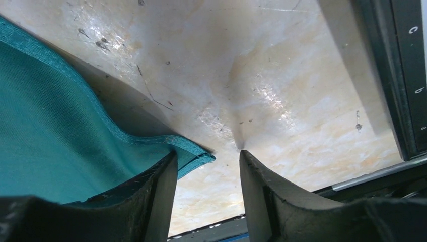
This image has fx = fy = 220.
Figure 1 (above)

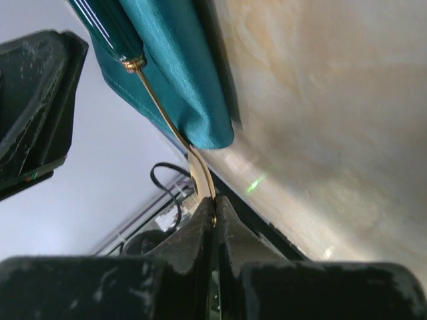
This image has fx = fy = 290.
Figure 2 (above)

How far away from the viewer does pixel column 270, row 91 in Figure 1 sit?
11.3 centimetres, roughly.
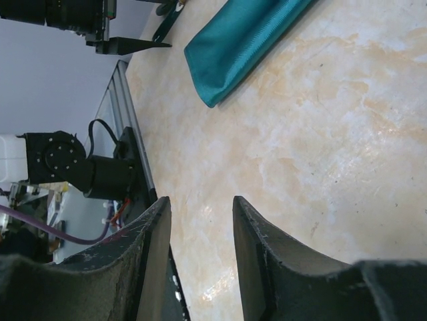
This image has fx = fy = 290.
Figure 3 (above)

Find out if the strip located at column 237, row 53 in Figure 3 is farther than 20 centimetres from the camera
Yes.
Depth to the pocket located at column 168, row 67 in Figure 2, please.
The pocket located at column 168, row 67 in Figure 2 sits about 8.5 centimetres away.
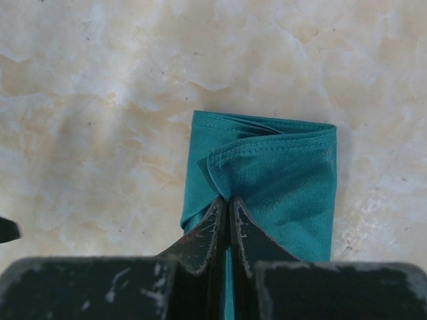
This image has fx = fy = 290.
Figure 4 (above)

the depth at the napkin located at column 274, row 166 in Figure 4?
About 15.8 centimetres from the camera.
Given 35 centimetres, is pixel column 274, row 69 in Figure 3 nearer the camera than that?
Yes.
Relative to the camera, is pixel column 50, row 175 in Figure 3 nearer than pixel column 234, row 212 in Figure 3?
No.
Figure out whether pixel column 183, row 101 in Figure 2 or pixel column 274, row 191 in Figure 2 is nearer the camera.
Pixel column 183, row 101 in Figure 2 is closest.
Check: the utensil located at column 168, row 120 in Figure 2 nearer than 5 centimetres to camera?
No.
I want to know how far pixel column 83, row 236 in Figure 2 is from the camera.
About 62.3 centimetres from the camera.
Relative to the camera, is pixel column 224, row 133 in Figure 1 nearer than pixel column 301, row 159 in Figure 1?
Yes.
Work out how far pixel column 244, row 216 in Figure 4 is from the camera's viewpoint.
About 11.0 centimetres from the camera.
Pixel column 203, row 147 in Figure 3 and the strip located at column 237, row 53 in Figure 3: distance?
That's roughly 10.2 centimetres.
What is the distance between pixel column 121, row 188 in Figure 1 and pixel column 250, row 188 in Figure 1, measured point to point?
Looks like 5.8 centimetres.
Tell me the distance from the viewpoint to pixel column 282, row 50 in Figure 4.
Close to 16.7 centimetres.
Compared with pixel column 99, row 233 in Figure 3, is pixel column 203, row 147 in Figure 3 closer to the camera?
Yes.
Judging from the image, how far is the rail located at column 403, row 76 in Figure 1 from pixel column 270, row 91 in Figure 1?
Looks like 5.3 centimetres.
